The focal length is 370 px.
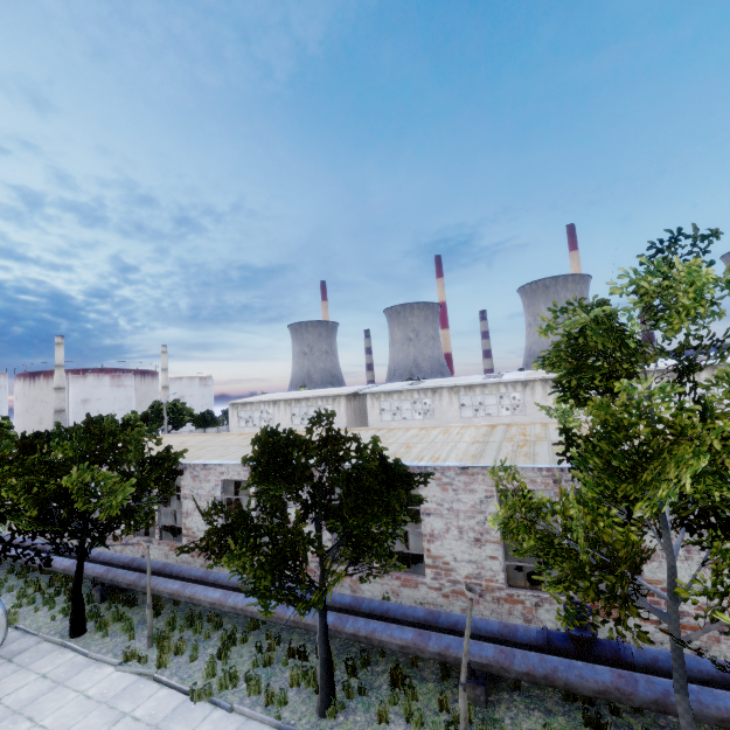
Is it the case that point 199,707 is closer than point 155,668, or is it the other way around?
point 199,707

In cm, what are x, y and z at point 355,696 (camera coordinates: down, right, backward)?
(845, -23, -944)

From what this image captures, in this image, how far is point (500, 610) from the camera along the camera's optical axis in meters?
11.8

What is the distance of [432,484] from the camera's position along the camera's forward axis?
42.5ft

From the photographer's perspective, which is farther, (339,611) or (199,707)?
(339,611)

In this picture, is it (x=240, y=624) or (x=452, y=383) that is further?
(x=452, y=383)

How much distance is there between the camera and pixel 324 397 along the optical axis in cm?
4083

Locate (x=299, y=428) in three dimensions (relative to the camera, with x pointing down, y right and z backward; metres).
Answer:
(7.33, -7.33, -41.98)

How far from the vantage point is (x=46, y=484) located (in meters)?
12.4

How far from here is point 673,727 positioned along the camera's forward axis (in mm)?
8006

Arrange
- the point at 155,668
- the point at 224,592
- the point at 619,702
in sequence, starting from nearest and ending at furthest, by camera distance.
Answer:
the point at 619,702, the point at 155,668, the point at 224,592

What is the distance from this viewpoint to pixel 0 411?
2730 inches

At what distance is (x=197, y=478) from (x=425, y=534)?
1109cm

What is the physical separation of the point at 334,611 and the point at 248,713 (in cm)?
335

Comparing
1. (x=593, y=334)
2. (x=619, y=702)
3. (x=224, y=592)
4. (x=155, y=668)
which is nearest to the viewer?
(x=593, y=334)

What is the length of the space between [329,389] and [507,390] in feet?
73.2

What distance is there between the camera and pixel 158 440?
13.3 meters

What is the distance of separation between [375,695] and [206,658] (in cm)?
545

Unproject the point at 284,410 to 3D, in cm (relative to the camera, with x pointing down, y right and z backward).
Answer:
(550, -926, -4301)

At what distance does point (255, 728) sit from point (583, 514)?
893 cm

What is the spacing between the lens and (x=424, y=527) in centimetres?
1299

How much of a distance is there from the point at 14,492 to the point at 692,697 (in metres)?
17.4

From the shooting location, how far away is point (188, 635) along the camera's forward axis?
12.5 m
